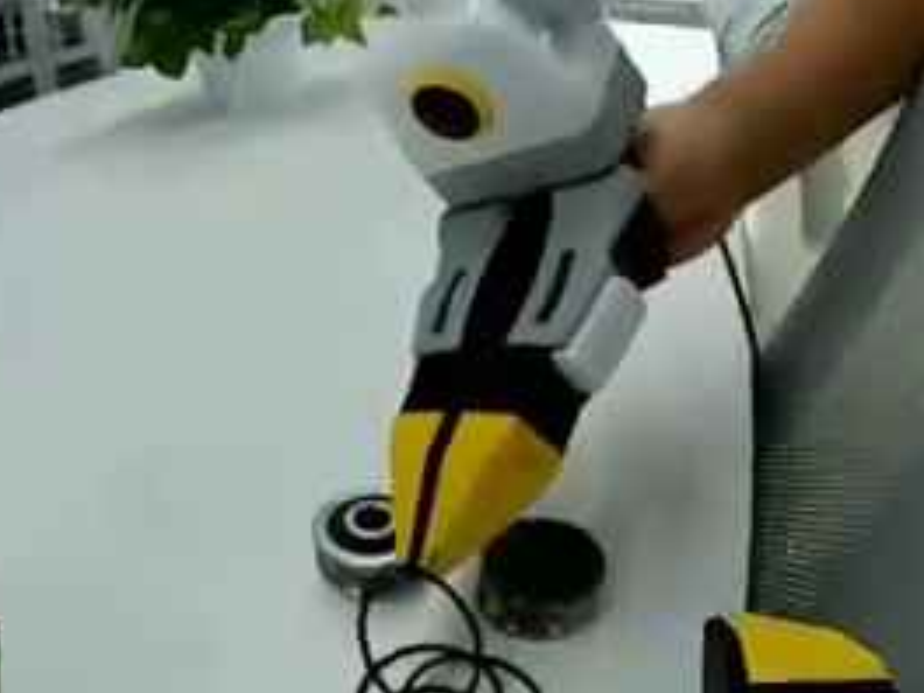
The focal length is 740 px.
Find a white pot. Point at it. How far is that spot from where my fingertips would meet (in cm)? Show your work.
Where the fingertips would meet: at (408, 638), depth ~ 11.6 cm
White pot: at (260, 75), depth ~ 89.9 cm
Ahead = object depth - fingertip depth = 89.9 - 11.6 = 78.3 cm
Right of the fingertips ~ -16.2 cm
Down from the fingertips ~ -32.8 cm
Straight-line distance = sqrt(ahead**2 + right**2 + down**2) = sqrt(78.3**2 + (-16.2)**2 + (-32.8)**2) = 86.4 cm
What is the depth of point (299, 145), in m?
0.78
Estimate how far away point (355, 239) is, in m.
0.53
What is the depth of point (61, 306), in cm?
46.3
